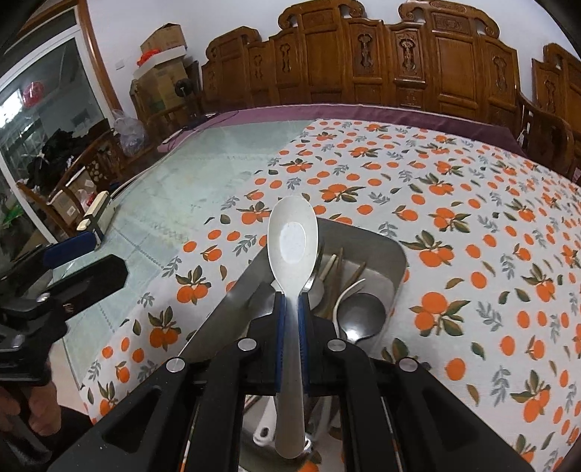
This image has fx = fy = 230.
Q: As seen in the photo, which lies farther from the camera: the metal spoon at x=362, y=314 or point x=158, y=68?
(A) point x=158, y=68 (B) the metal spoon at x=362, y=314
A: A
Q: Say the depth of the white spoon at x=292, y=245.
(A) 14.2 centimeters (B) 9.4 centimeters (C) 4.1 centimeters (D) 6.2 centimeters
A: A
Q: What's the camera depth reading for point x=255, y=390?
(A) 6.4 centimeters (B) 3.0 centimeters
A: A
